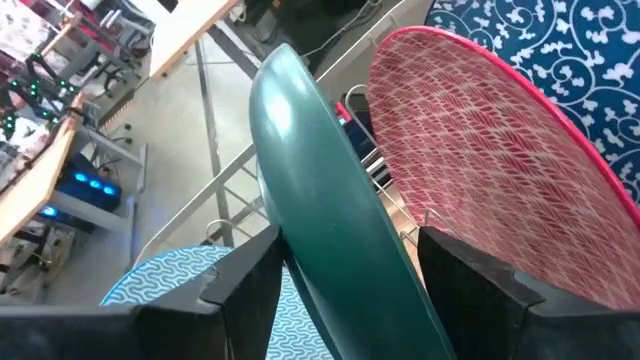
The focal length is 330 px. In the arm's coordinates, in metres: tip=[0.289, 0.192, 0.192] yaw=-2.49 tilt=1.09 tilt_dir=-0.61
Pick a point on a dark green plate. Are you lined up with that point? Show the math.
Dark green plate: at (330, 215)
Going straight down, the gripper lands at: (352, 239)
Offset right in the picture ≈ 0.007 m (measured in the arm's xy plane; from this camera angle, the point appears left of the landing spot)
Offset up in the picture ≈ -0.006 m (measured in the arm's xy plane; from this camera angle, the point appears above the landing spot)
Picture right, in the arm's axes = (cos(yaw), sin(yaw)) = (cos(-2.49), sin(-2.49)) = (-0.795, -0.606)
Picture up, in the arm's axes = (-sin(yaw), cos(yaw)) = (0.606, -0.795)
Move = offset right * picture right + offset up * picture up = 0.007 * (-0.795, -0.606) + (-0.006) * (0.606, -0.795) = (-0.009, 0.001) m
Goal = tip + move = (0.289, 0.192) + (-0.009, 0.001) = (0.280, 0.193) m
Length of the move = sqrt((-0.009)^2 + 0.001^2) = 0.009 m
Lined up (within 0.02 m)? 0.009 < 0.02, so yes
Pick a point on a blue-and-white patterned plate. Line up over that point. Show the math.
Blue-and-white patterned plate: at (560, 60)
Going straight down, the gripper lands at: (352, 239)
Offset right in the picture ≈ 0.100 m
Offset up in the picture ≈ 0.100 m
Picture right, in the arm's axes = (cos(yaw), sin(yaw)) = (cos(-2.49), sin(-2.49)) = (-0.795, -0.606)
Picture up, in the arm's axes = (-sin(yaw), cos(yaw)) = (0.606, -0.795)
Move = offset right * picture right + offset up * picture up = 0.100 * (-0.795, -0.606) + 0.100 * (0.606, -0.795) = (-0.019, -0.140) m
Goal = tip + move = (0.289, 0.192) + (-0.019, -0.140) = (0.270, 0.052) m
Length of the move = sqrt((-0.019)^2 + (-0.140)^2) = 0.141 m
Lined up to begin with (within 0.02 m)? 0.141 >= 0.02, so no
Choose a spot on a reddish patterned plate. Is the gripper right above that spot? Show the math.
Reddish patterned plate: at (480, 150)
Going straight down, the gripper lands at: (352, 239)
Offset right in the picture ≈ 0.049 m
Offset up in the picture ≈ 0.068 m
Picture right, in the arm's axes = (cos(yaw), sin(yaw)) = (cos(-2.49), sin(-2.49)) = (-0.795, -0.606)
Picture up, in the arm's axes = (-sin(yaw), cos(yaw)) = (0.606, -0.795)
Move = offset right * picture right + offset up * picture up = 0.049 * (-0.795, -0.606) + 0.068 * (0.606, -0.795) = (0.002, -0.084) m
Goal = tip + move = (0.289, 0.192) + (0.002, -0.084) = (0.291, 0.108) m
Length of the move = sqrt(0.002^2 + (-0.084)^2) = 0.084 m
Lined up (within 0.02 m)? 0.084 >= 0.02, so no
